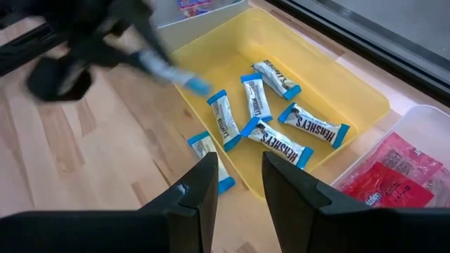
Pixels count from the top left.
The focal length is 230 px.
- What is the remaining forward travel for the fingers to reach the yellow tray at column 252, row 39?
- 33.8 centimeters
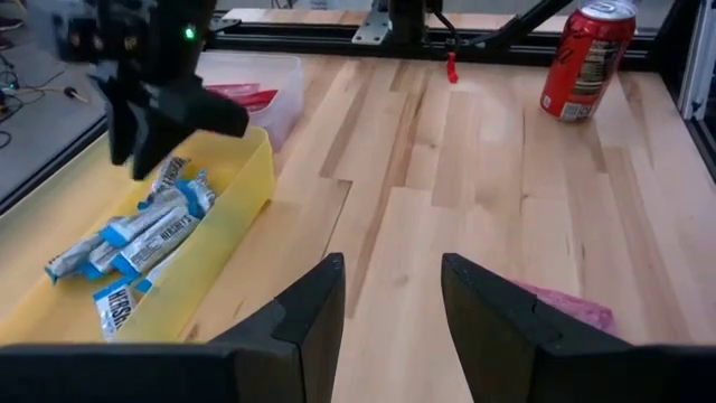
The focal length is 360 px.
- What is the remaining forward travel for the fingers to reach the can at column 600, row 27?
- 30.2 centimeters
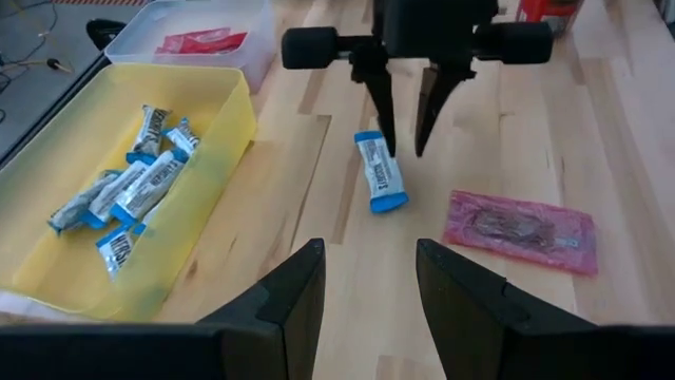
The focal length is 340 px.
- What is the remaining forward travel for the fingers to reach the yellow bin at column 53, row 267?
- 17.9 centimeters
